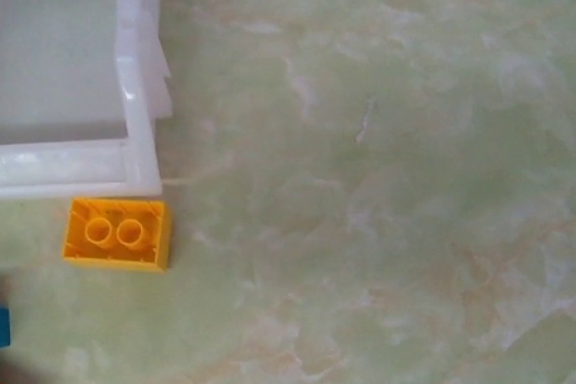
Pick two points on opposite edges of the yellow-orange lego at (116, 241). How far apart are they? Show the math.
Actual size ≈ 3.4 cm
Opposite edges: (115, 267), (118, 200)
Size in pixels = √((118 − 115)² + (267 − 200)²) = 67 px
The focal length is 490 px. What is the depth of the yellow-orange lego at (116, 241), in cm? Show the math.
Depth = focal length × actual size ÷ size in pixels = 490 × 3.4 ÷ 67 = 24.9 cm
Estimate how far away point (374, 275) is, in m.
0.240
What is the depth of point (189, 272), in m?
0.251
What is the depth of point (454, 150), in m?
0.253
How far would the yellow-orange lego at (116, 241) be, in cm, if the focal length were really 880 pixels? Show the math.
Depth = focal length × actual size ÷ size in pixels = 880 × 3.4 ÷ 67 = 44.7 cm
